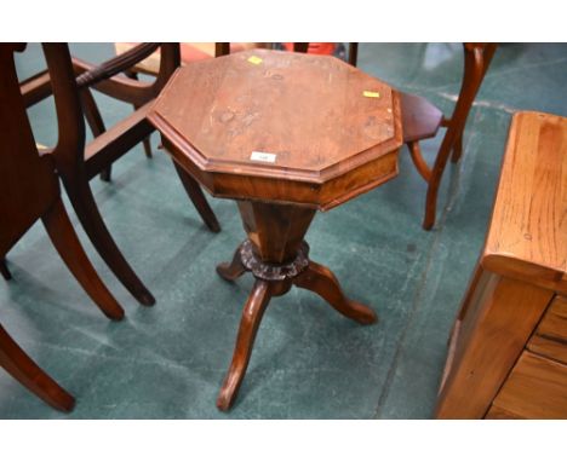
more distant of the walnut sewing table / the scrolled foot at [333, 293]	scrolled foot
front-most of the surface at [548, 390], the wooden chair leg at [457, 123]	surface at [548, 390]
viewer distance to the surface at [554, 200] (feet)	4
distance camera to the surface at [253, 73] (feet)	5
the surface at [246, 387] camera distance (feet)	6
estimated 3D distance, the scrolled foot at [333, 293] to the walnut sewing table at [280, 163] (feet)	2
